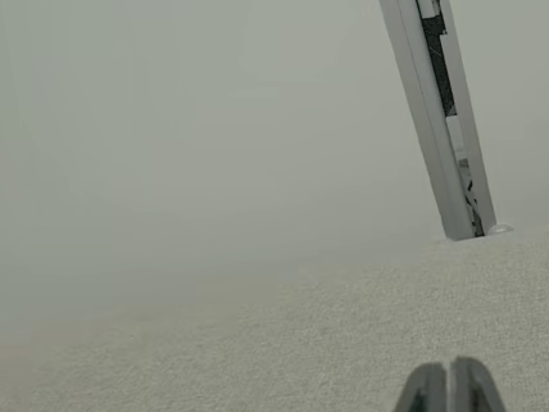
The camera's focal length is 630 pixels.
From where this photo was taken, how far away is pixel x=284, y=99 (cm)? approx. 77.2 cm
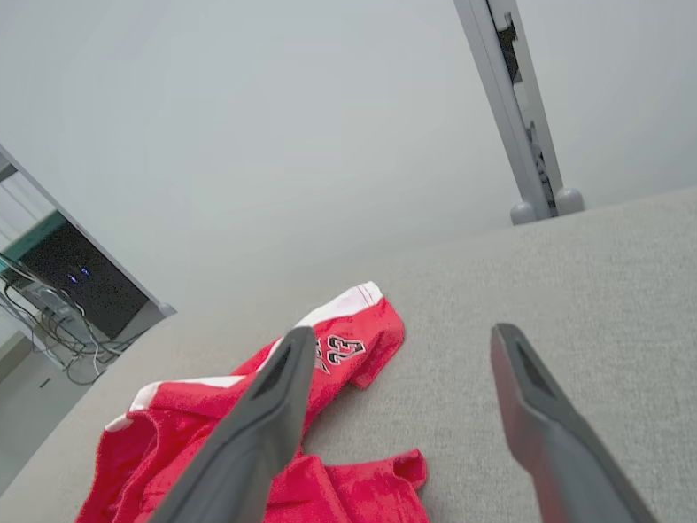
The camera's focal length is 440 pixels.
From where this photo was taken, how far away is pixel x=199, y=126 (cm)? approx. 81.8 cm
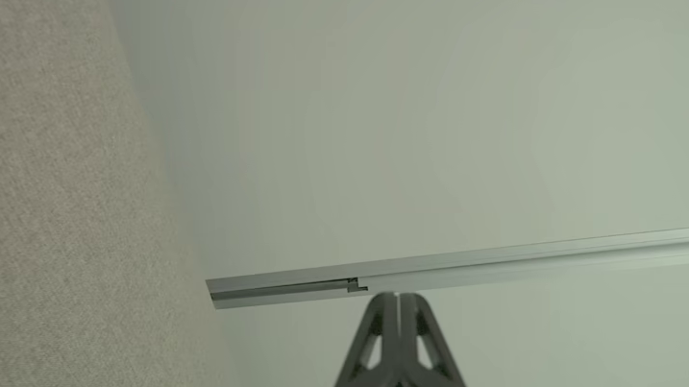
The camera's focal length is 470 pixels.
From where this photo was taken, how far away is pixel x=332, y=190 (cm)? approx. 72.2 cm
